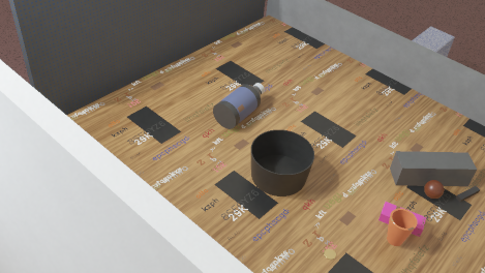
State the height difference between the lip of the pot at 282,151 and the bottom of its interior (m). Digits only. 0.070
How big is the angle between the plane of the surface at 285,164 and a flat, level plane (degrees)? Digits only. 0
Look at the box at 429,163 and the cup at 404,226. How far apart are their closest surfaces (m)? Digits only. 0.122
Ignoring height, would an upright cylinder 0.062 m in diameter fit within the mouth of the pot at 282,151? yep
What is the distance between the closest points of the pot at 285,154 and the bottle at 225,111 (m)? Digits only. 0.095
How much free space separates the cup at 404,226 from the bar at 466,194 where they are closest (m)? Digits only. 0.178
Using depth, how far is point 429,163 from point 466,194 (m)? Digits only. 0.107
